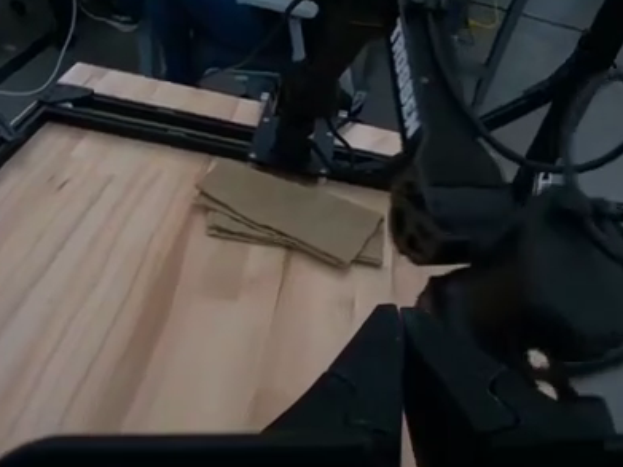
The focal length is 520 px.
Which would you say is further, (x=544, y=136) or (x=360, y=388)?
(x=544, y=136)

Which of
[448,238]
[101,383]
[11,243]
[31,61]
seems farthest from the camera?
[31,61]

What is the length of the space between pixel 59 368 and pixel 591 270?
1.561 ft

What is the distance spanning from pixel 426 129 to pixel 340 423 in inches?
11.81

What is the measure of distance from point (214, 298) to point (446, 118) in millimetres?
359

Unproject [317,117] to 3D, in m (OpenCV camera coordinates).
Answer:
(0.011, -0.168, 0.756)

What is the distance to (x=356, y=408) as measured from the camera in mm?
63

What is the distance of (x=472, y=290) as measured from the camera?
0.901 ft

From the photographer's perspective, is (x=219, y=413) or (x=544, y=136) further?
(x=544, y=136)

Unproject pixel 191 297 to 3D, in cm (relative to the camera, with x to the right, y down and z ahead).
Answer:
(-13.4, 7.3, 59.7)

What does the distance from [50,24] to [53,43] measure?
20.5 centimetres

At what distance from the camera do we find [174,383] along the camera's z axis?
0.514 meters

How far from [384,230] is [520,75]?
10.613ft

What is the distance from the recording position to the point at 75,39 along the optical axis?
2570 millimetres

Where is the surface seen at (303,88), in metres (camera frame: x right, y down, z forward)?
(-0.009, -0.192, 0.693)

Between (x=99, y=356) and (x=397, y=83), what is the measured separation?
387 millimetres

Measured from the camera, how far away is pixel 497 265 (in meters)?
0.255

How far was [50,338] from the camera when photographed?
53.0 centimetres

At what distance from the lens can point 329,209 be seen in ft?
2.415

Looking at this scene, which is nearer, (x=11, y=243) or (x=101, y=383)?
(x=101, y=383)

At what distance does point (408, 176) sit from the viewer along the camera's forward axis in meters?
0.327

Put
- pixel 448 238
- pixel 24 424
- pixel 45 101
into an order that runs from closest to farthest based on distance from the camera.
pixel 448 238 → pixel 24 424 → pixel 45 101

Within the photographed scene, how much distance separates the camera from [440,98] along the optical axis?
35.3 centimetres
